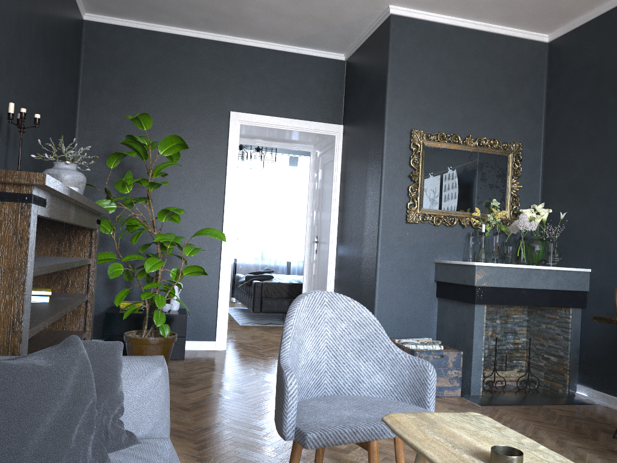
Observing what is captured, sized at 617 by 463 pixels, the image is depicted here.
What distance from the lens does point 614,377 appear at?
3.81 meters

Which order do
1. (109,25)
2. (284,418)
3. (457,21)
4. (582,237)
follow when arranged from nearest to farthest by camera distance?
(284,418) < (582,237) < (457,21) < (109,25)

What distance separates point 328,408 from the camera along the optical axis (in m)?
1.89

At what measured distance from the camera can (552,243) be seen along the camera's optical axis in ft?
13.9

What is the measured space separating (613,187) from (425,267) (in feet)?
4.91

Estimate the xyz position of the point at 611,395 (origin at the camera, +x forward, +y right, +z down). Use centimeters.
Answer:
(382, 217, 111)

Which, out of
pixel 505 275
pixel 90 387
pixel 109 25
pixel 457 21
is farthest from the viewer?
pixel 109 25

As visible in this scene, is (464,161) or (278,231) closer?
(464,161)

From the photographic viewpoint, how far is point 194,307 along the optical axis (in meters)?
5.04

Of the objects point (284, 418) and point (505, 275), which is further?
point (505, 275)

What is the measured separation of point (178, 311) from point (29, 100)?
2.14 metres

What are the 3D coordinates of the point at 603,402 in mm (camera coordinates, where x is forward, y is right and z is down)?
(3844, 2122, 1167)

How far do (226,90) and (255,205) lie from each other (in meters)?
4.69

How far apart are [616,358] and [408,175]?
2.03 m

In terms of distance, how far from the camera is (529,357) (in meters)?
4.17

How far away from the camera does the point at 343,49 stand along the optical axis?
530 cm

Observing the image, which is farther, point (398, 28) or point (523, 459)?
point (398, 28)

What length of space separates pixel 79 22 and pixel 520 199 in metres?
4.14

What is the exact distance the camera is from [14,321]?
69.1 inches

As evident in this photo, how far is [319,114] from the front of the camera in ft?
17.6

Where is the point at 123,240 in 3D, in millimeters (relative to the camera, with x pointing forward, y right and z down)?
(4884, -1688, 2)

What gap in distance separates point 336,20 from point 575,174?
238 cm

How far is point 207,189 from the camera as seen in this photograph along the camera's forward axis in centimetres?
508
